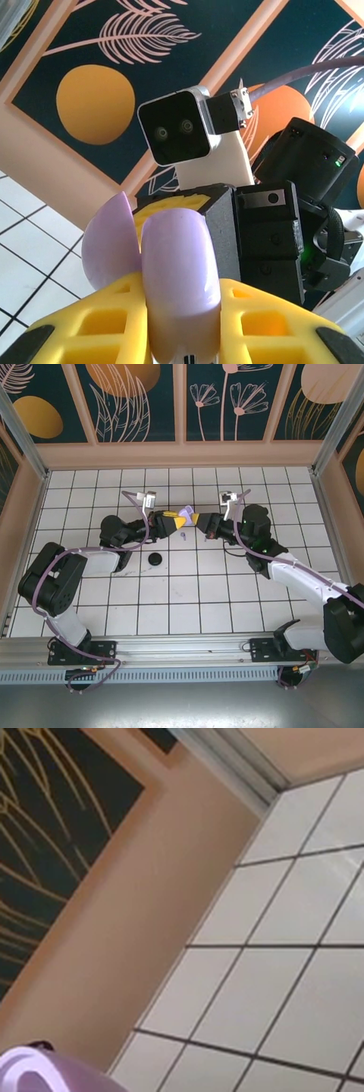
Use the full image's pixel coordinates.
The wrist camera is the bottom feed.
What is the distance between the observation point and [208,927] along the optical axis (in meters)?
0.754

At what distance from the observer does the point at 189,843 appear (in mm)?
846

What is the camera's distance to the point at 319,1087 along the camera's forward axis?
0.476 meters

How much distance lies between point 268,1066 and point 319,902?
158mm

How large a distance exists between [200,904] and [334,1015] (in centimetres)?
32.7

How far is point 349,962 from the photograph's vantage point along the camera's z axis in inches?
21.22

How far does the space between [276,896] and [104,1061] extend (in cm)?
24.1

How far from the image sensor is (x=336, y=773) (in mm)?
760

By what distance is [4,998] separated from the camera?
2.420ft

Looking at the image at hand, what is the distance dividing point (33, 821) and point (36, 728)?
0.299 feet

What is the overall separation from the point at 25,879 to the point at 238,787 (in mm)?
272

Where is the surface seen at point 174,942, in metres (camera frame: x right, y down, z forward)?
(-0.009, 0.035, 0.802)

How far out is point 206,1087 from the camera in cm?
57.3

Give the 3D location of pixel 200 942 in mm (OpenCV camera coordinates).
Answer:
(18, 33, 744)

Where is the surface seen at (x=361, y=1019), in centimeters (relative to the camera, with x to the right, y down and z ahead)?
(11.8, 7.2, 49.0)

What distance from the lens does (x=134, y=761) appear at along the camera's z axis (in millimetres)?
821

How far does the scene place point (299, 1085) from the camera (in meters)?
0.492

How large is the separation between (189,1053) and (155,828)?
0.960 feet
